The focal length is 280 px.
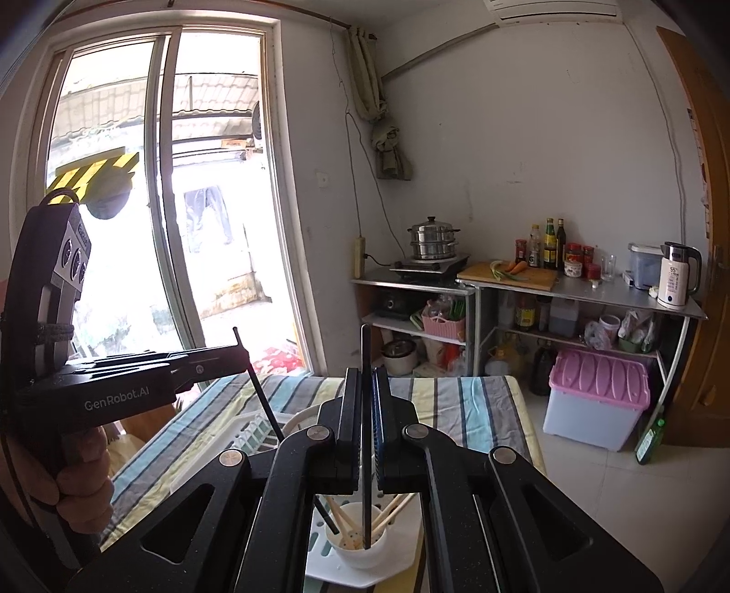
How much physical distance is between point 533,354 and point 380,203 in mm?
1292

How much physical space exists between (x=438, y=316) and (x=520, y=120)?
1184 mm

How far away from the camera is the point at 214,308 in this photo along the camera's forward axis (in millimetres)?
3054

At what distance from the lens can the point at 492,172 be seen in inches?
52.10

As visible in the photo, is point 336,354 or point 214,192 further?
point 214,192

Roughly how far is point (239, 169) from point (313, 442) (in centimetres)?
351.7

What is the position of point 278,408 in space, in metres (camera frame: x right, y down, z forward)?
(-0.180, 0.218, 0.556)

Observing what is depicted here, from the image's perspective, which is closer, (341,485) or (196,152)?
(341,485)

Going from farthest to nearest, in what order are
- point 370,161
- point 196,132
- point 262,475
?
1. point 196,132
2. point 370,161
3. point 262,475

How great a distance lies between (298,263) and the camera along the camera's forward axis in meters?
1.467

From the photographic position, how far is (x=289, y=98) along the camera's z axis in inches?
45.05

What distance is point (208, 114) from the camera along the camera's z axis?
205.8cm

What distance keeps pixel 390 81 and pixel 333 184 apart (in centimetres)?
92.9

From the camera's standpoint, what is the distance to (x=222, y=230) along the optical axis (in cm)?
270.2

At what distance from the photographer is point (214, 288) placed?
3.034 meters

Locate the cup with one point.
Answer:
(358, 548)

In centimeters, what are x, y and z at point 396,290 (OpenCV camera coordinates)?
(19.9, -9.1, 164.3)

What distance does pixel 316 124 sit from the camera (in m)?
1.281

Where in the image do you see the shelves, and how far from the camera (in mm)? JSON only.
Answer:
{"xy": [570, 292], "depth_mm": 893}
